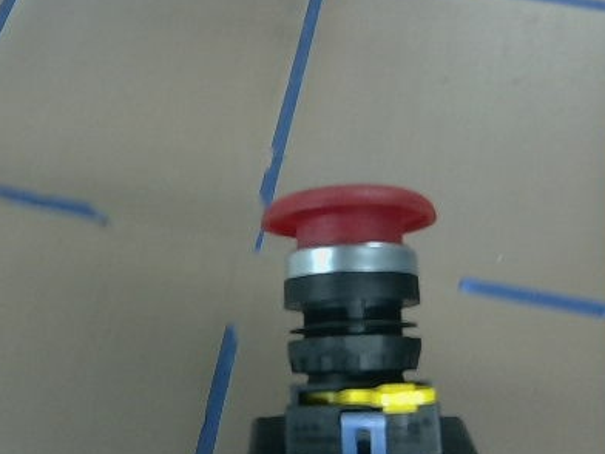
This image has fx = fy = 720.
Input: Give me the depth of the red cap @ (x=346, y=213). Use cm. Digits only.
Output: 14.6
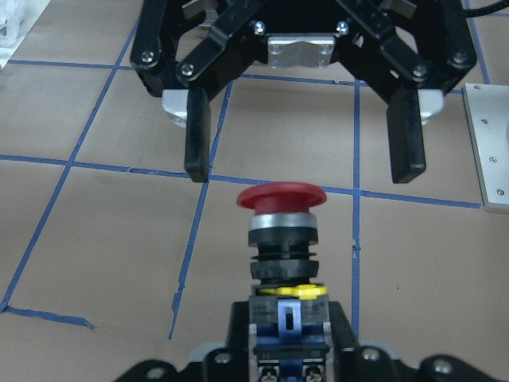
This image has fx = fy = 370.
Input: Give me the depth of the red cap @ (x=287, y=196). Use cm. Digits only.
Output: 14.6
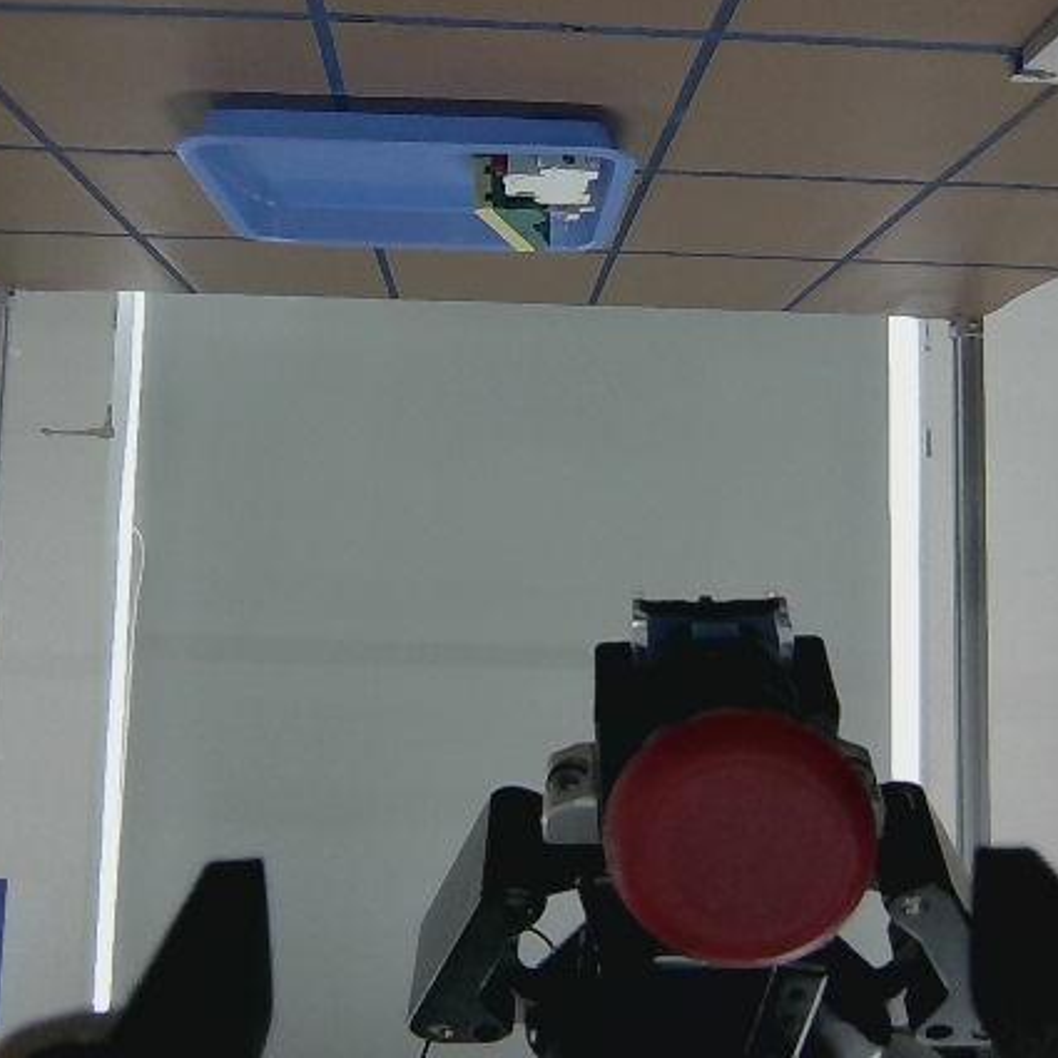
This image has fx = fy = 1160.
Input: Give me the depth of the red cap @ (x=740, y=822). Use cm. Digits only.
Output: 18.5
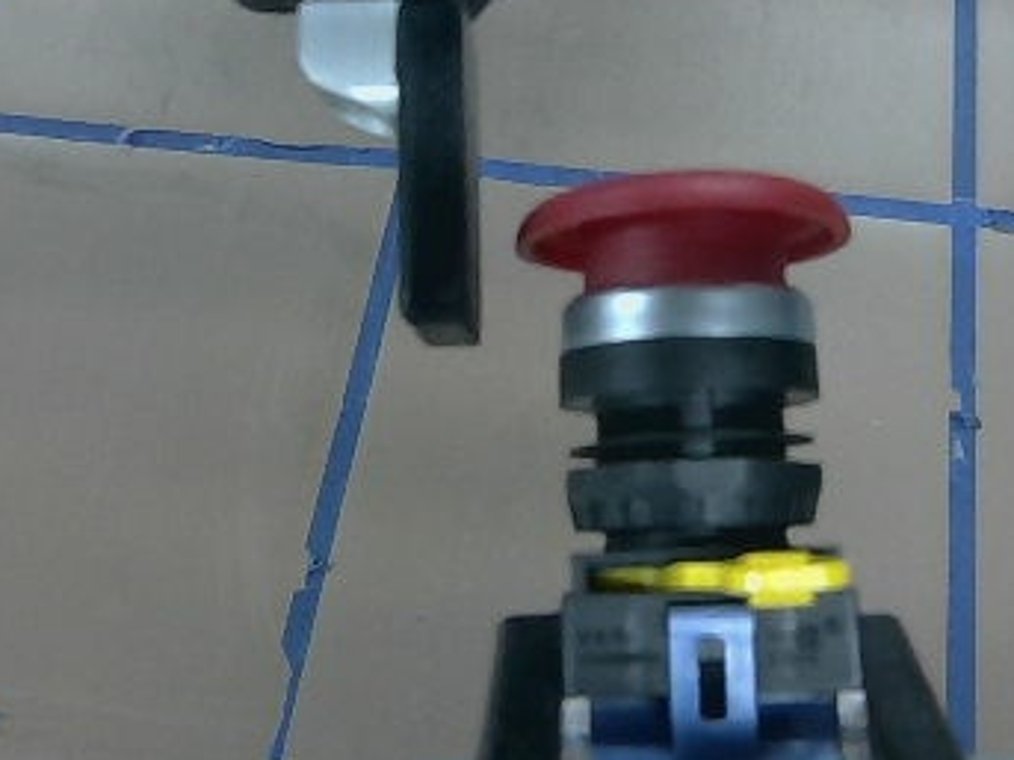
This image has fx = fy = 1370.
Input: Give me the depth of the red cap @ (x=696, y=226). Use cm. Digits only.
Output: 14.6
